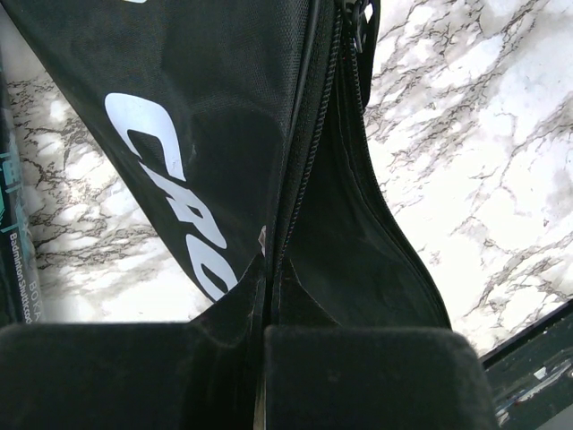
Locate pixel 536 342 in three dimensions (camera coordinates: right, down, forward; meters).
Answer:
(0.285, 0.142, 0.399)

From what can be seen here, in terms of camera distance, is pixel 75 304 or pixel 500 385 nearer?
pixel 75 304

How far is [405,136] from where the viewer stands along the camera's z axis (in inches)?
11.86

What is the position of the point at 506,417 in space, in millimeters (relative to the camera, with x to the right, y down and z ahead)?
(257, 234, 410)

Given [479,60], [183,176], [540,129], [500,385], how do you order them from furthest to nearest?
[500,385] → [540,129] → [479,60] → [183,176]

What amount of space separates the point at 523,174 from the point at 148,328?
393 millimetres

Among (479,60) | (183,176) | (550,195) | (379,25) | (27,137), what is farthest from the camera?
(550,195)

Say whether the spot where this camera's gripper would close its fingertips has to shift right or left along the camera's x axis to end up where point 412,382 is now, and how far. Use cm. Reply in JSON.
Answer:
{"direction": "right", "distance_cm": 1.7}

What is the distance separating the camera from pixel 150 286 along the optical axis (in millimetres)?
282

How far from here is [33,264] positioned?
23.5 centimetres

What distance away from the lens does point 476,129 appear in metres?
0.315

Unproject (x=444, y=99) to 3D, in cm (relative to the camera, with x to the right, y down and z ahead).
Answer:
(13.5, -10.3, 30.2)

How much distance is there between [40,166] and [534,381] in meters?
0.544

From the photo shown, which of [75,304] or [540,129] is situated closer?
[75,304]

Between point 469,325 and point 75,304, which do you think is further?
point 469,325

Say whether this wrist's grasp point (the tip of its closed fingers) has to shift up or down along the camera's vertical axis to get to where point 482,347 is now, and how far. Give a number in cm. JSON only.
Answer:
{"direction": "down", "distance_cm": 12.1}

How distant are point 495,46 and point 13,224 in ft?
1.284

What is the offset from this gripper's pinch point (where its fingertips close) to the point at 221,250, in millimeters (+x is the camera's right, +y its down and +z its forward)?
(-37, 1, 79)

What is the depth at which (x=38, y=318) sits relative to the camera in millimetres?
242

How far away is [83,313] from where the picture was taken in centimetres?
27.5

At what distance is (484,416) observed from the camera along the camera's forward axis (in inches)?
1.15

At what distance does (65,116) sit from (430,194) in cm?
29.9

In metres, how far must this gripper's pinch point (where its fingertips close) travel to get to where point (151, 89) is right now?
0.117

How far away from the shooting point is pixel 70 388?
31 millimetres

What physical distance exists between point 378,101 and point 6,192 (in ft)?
0.884

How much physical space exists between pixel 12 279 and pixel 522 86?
0.430 m

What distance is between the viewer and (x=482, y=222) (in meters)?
0.341
